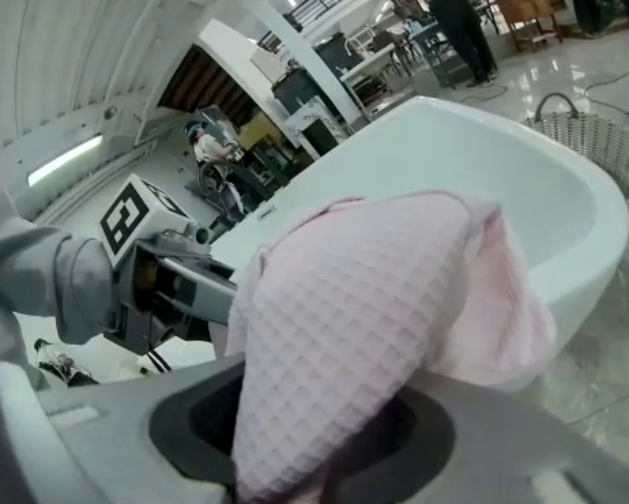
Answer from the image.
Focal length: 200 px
Operator: distance camera pixel (223, 97)
a: 1.79 m
b: 3.27 m
c: 0.98 m
d: 5.97 m
Robot: b: 3.27 m
Operator: Let me know the depth of pixel (277, 200).
a: 1.20 m
b: 0.85 m
c: 0.60 m
d: 1.69 m
Robot: b: 0.85 m
Operator: how far pixel (271, 140) from pixel (169, 187)
a: 1.23 m
b: 0.56 m
c: 5.87 m
d: 2.69 m
Robot: d: 2.69 m
